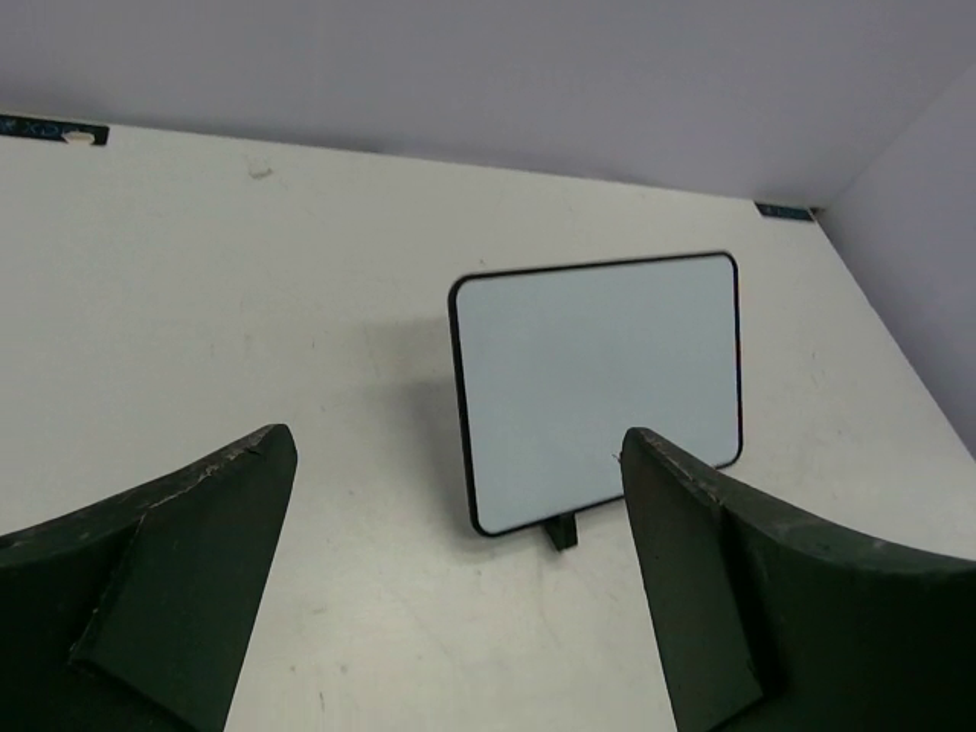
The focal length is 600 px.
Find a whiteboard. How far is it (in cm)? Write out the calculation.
Location: (603, 382)
Edge pixels: (590, 265), (613, 499)
Span in pixels = sqrt((613 - 590)^2 + (499 - 265)^2) = 235 px
Physical span: about 20.3 cm
Depth = focal length * physical span / span in pixels = 600 * 20.3 / 235 = 51.8 cm
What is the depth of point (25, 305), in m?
0.50
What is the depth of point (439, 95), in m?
0.69
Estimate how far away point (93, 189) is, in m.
0.59
